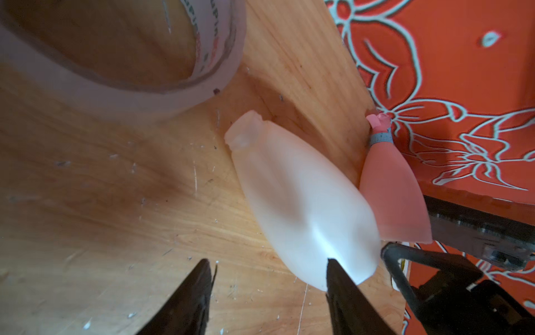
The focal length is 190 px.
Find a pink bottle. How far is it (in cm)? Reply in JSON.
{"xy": [391, 191], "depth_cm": 24.4}
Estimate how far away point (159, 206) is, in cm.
11.3
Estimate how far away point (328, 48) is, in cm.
22.3
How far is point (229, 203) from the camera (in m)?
0.144
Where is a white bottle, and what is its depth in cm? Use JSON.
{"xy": [313, 213], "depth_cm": 11.9}
